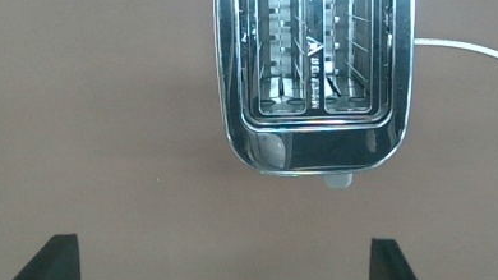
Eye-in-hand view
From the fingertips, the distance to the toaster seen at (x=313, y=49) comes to 24.3 cm.
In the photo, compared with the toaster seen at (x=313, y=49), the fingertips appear lower.
